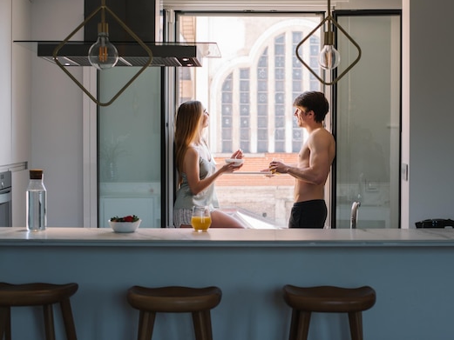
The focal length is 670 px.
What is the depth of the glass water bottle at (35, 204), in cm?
326.8
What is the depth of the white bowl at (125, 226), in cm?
326.4
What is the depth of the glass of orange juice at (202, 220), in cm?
331.4
